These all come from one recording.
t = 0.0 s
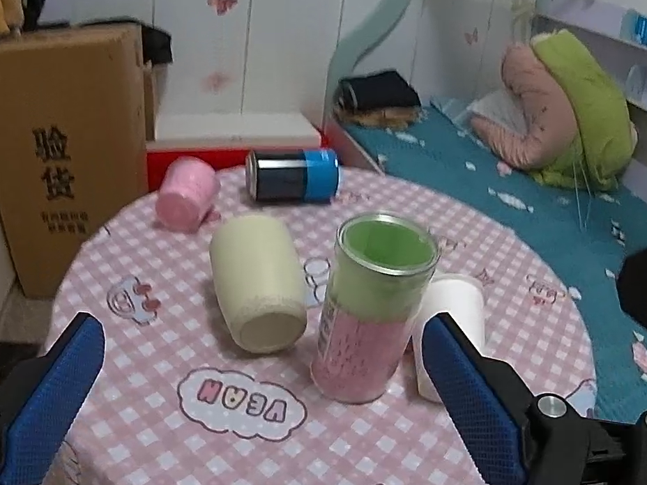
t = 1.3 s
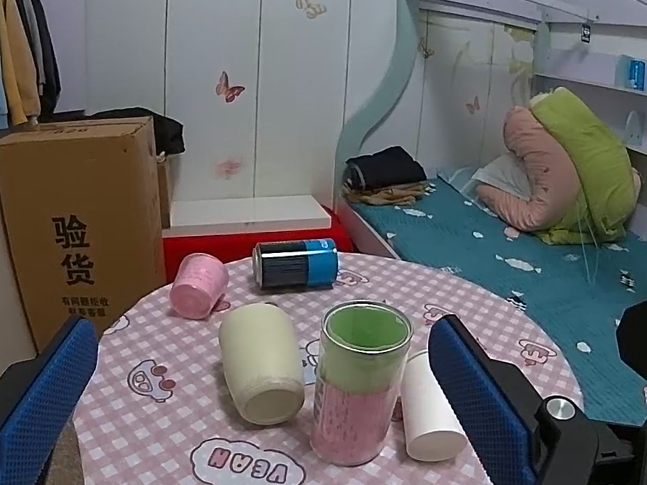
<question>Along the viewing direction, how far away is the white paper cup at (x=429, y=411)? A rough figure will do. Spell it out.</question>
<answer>Thirty centimetres</answer>
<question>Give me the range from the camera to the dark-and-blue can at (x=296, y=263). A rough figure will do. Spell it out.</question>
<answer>Fifty-eight centimetres</answer>
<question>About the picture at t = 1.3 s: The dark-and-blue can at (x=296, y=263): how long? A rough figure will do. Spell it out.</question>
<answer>Twelve centimetres</answer>
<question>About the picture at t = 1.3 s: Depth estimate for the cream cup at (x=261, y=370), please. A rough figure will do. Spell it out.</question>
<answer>Thirty-five centimetres</answer>
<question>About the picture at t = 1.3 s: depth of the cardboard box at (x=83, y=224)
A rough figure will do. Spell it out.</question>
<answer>One hundred thirteen centimetres</answer>
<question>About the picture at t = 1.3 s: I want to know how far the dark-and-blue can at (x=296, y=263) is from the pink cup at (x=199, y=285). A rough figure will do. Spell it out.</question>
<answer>Fourteen centimetres</answer>
